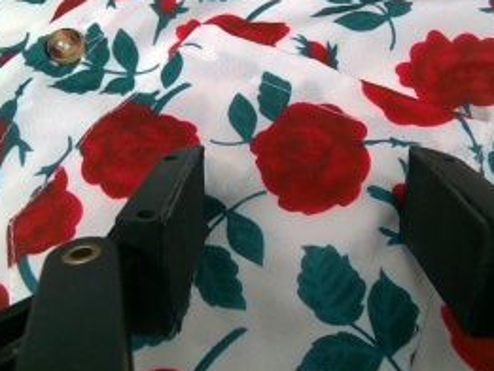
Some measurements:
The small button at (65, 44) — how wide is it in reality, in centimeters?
1.3 centimeters
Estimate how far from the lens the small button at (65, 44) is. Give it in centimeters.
13.6 centimeters
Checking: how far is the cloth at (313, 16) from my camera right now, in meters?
0.147 meters
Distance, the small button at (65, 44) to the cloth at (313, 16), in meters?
0.085 meters
